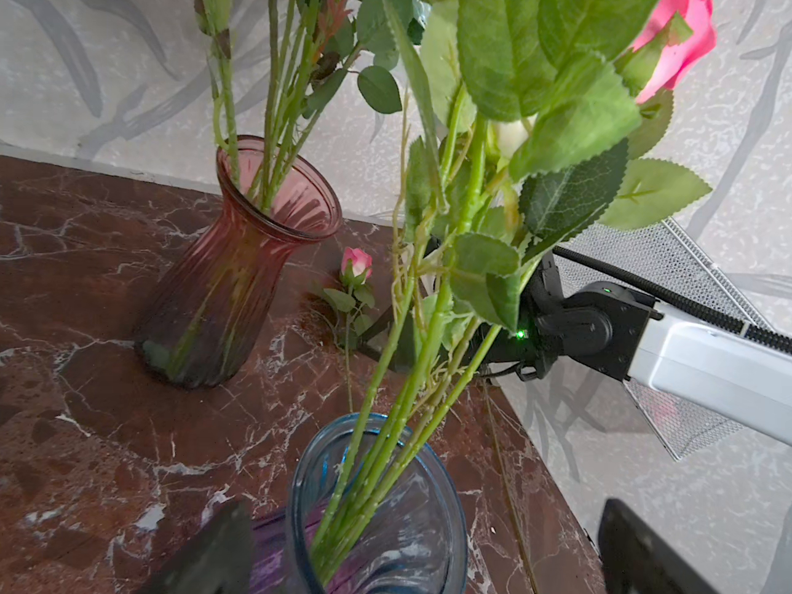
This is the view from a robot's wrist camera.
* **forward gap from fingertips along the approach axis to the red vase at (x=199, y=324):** 245mm.
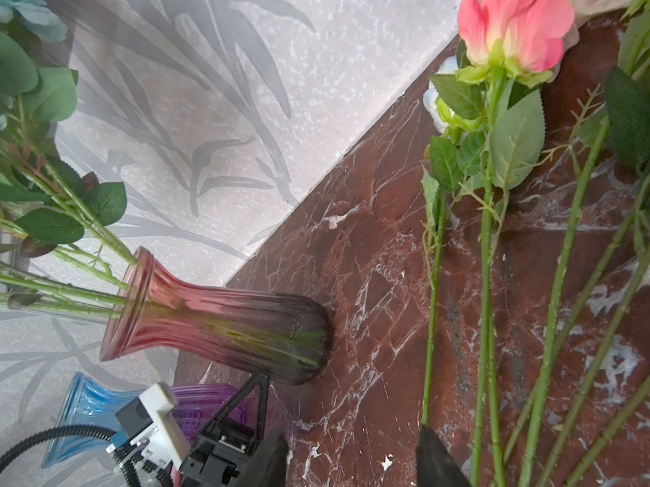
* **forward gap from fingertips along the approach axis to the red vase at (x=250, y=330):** 210mm.
